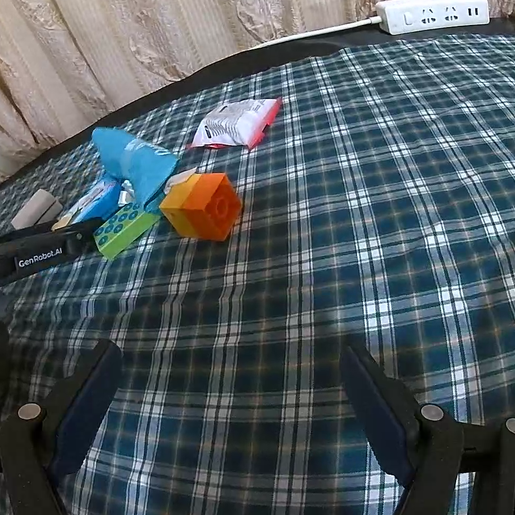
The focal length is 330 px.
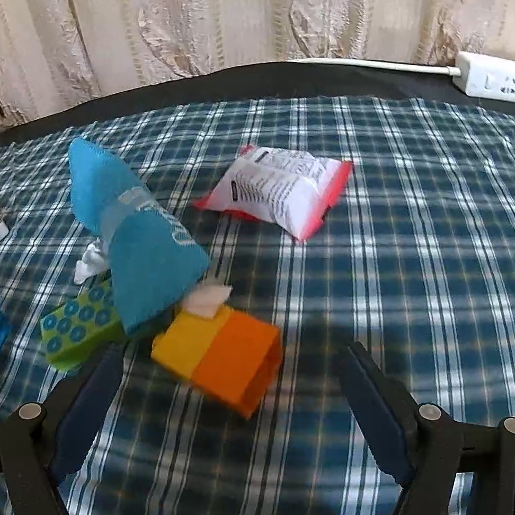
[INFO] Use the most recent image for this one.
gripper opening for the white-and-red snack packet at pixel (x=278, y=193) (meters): 0.06
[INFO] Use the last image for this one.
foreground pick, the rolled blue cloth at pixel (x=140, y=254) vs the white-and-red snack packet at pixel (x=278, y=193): rolled blue cloth
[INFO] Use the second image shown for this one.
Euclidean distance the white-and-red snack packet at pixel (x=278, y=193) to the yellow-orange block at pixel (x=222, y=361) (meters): 0.09
